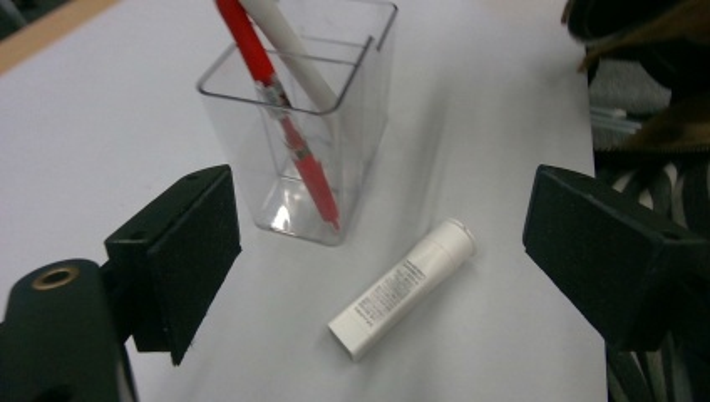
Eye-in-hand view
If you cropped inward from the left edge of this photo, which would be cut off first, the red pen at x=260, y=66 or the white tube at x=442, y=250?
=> The red pen.
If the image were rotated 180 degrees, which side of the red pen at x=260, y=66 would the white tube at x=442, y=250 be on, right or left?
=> Left.
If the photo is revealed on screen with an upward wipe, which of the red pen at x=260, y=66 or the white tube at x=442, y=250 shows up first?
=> The white tube.
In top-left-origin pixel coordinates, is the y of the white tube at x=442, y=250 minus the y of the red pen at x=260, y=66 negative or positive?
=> Positive.
